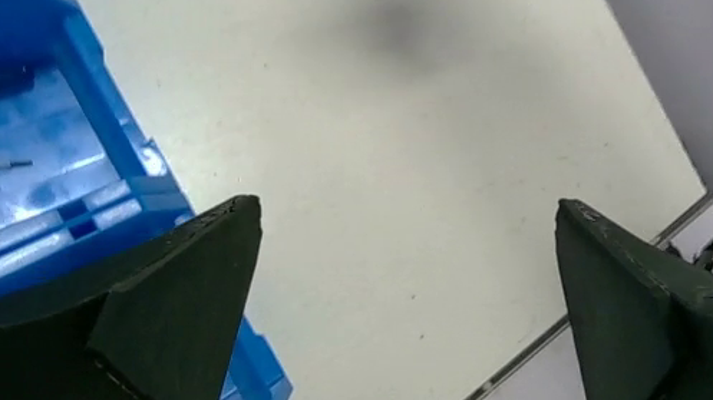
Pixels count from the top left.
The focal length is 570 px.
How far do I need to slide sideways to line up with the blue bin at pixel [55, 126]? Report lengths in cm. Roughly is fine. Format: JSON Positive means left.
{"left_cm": 26}
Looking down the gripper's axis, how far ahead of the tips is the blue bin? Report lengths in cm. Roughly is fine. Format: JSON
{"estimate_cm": 18}
